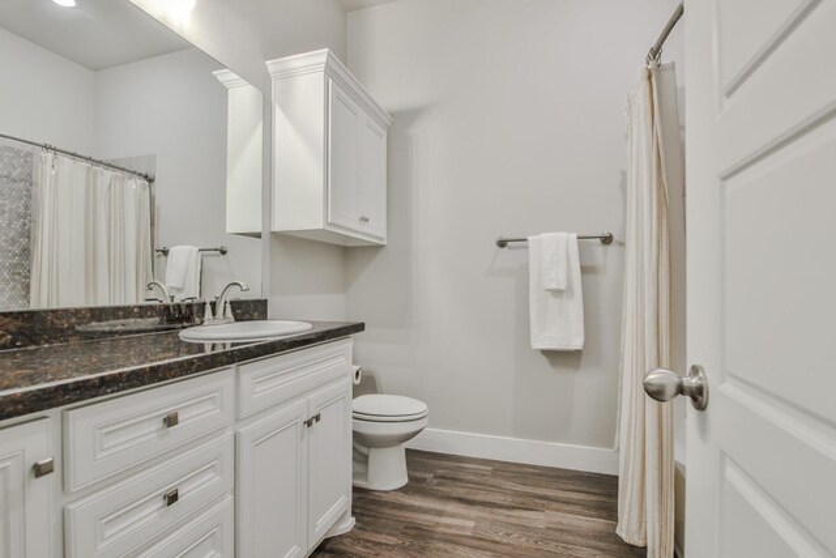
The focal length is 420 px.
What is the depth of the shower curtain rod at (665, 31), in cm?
154.3
